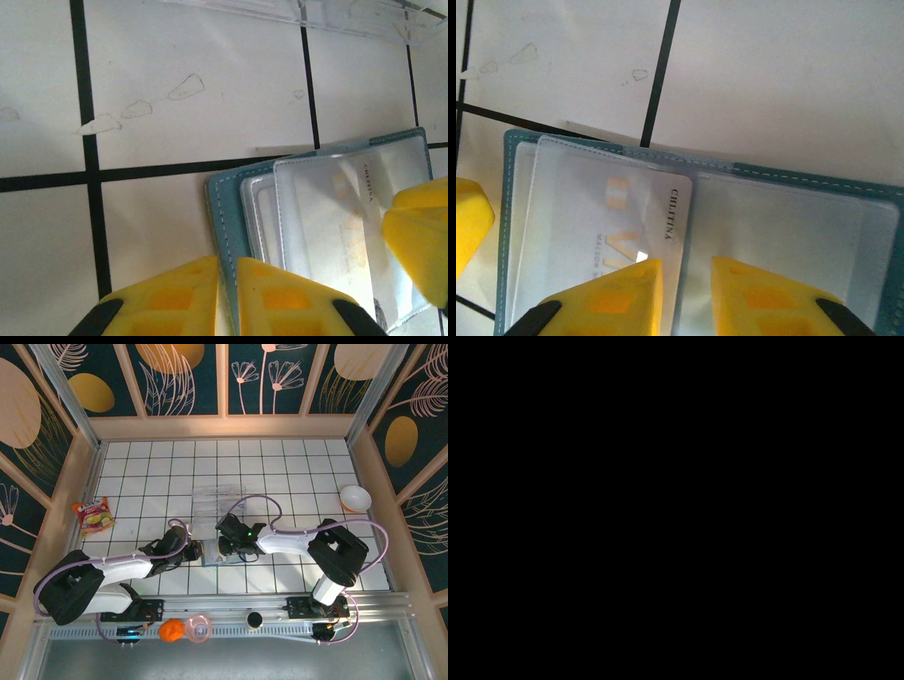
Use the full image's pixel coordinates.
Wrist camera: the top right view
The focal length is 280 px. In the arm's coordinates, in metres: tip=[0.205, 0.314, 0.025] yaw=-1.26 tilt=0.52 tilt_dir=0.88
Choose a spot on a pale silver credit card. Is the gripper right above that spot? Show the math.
Pale silver credit card: pixel (606, 224)
Spot straight below the gripper: (693, 263)
Offset right in the image ≈ -0.032 m
Offset up in the image ≈ 0.015 m
Image right, in the arm's axes = (cos(yaw), sin(yaw)) = (cos(-1.26), sin(-1.26)) = (0.306, -0.952)
Image up, in the arm's axes = (-sin(yaw), cos(yaw)) = (0.952, 0.306)
Move = offset right × image right + offset up × image up = -0.032 × (0.306, -0.952) + 0.015 × (0.952, 0.306) = (0.004, 0.035) m
Target = tip + move = (0.205, 0.314) + (0.004, 0.035) = (0.209, 0.349) m
Length of the move = √(0.004² + 0.035²) = 0.035 m
Lined up (within 0.02 m)? 0.035 ≥ 0.02, so no
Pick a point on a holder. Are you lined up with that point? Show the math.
Holder: pixel (806, 183)
Spot straight below the gripper: (693, 263)
Offset right in the image ≈ 0.039 m
Offset up in the image ≈ 0.030 m
Image right, in the arm's axes = (cos(yaw), sin(yaw)) = (cos(-1.26), sin(-1.26)) = (0.306, -0.952)
Image up, in the arm's axes = (-sin(yaw), cos(yaw)) = (0.952, 0.306)
Move = offset right × image right + offset up × image up = 0.039 × (0.306, -0.952) + 0.030 × (0.952, 0.306) = (0.040, -0.028) m
Target = tip + move = (0.205, 0.314) + (0.040, -0.028) = (0.245, 0.286) m
Length of the move = √(0.040² + (-0.028)²) = 0.049 m
Lined up (within 0.02 m)? 0.049 ≥ 0.02, so no
